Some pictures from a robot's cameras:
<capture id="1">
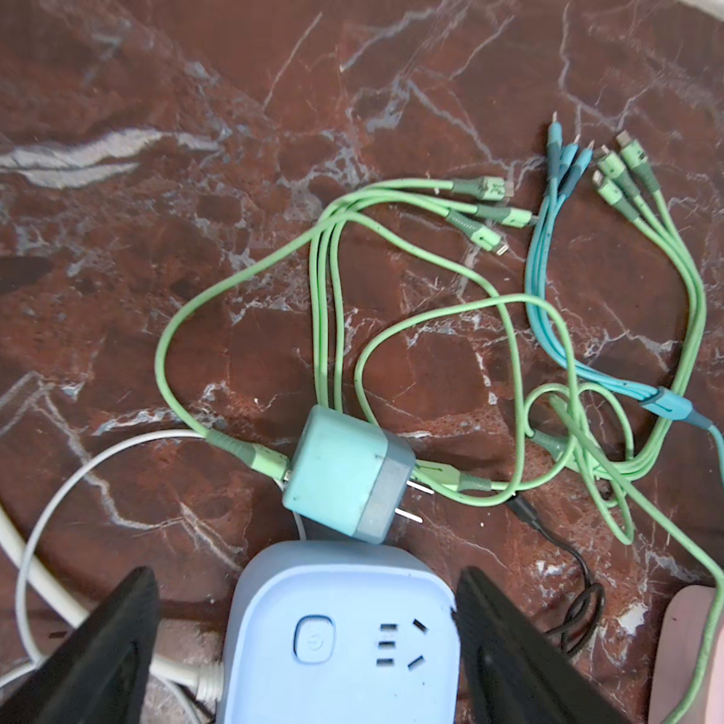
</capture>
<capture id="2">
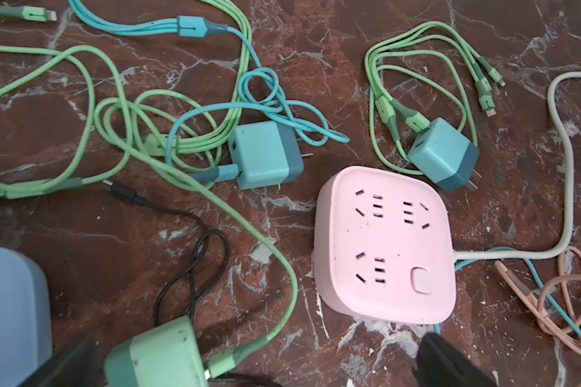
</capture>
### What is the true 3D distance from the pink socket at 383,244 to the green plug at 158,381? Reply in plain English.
Roughly 0.159 meters.

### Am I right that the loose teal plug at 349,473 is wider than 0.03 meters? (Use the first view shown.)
yes

